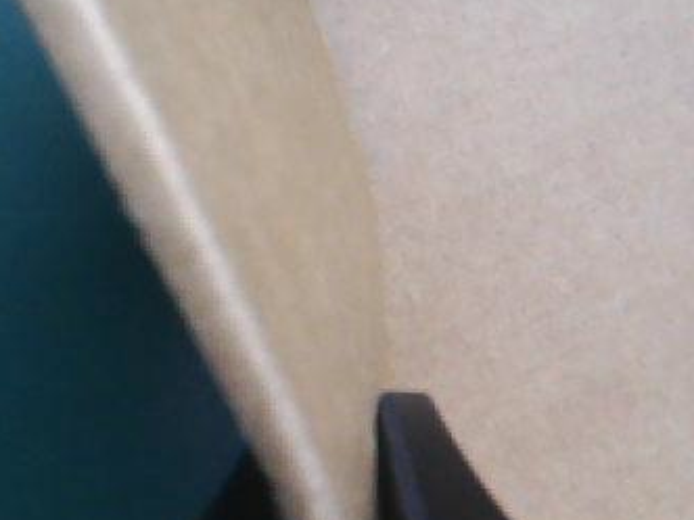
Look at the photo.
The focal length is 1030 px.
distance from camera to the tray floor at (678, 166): 21 cm.
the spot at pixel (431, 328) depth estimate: 21 cm.
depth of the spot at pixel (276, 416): 8 cm.
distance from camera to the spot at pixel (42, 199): 20 cm.
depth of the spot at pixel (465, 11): 20 cm.
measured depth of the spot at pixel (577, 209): 21 cm.
